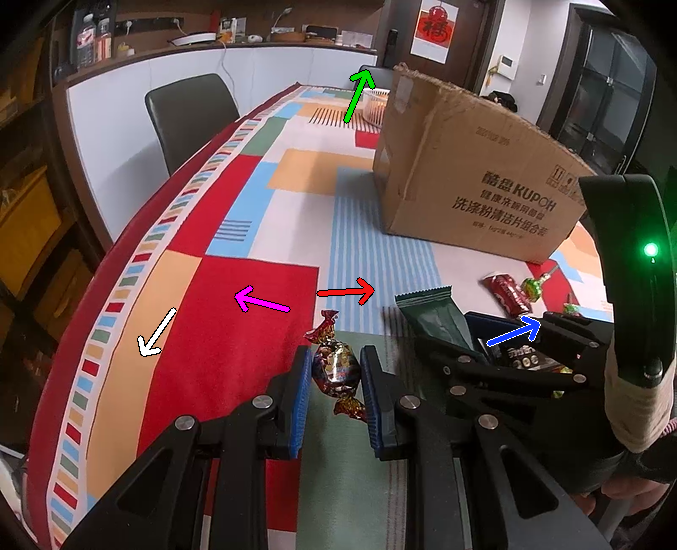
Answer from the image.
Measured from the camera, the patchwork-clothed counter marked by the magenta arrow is 179mm away.
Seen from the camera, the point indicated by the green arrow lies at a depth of 1226mm.
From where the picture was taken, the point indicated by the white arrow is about 136mm away.
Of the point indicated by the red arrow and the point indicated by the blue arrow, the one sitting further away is the point indicated by the red arrow.
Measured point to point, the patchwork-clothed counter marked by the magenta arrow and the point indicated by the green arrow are 1747mm apart.
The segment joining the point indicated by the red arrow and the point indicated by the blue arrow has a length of 126mm.
